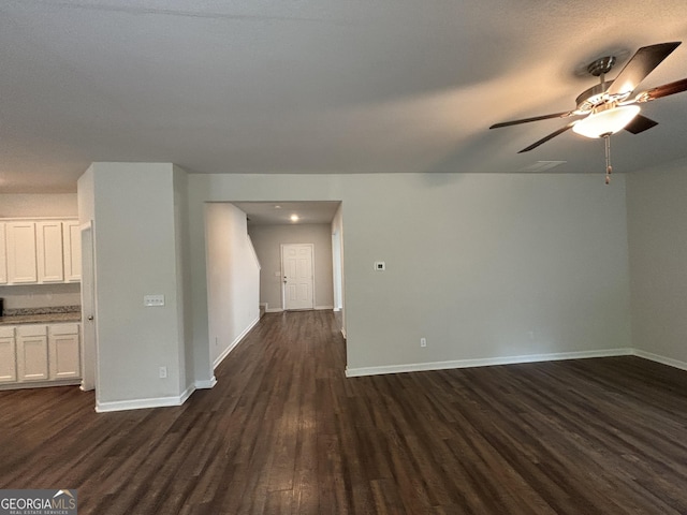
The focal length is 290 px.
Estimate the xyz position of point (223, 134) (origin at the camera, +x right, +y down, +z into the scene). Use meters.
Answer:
(-1.04, -1.07, 2.49)

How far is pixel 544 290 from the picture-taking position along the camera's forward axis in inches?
163

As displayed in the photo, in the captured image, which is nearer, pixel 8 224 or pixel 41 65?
pixel 41 65

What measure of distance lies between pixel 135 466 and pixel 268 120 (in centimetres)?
288

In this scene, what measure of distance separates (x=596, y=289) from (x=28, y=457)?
21.8 ft

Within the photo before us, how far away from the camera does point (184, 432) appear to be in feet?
8.70

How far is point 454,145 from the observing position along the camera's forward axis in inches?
114

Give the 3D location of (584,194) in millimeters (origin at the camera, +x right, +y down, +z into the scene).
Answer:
(3537, -922, 4219)

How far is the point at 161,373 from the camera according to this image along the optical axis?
316cm

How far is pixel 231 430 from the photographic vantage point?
8.74 feet

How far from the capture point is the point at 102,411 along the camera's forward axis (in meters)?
3.08

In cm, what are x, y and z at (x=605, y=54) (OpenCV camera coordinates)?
(145, -112, 158)

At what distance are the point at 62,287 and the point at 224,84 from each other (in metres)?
4.44

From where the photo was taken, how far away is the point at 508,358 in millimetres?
4078

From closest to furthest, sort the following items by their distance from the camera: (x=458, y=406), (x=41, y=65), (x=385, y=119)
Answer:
(x=41, y=65) < (x=385, y=119) < (x=458, y=406)

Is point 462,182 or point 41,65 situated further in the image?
point 462,182

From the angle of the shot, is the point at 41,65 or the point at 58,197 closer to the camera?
the point at 41,65

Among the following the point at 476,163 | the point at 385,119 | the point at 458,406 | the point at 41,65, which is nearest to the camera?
the point at 41,65

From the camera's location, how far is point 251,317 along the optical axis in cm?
672

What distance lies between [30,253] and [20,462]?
9.48ft

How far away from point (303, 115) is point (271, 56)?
65 centimetres

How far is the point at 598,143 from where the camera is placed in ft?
9.96

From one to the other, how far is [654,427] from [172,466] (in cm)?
402
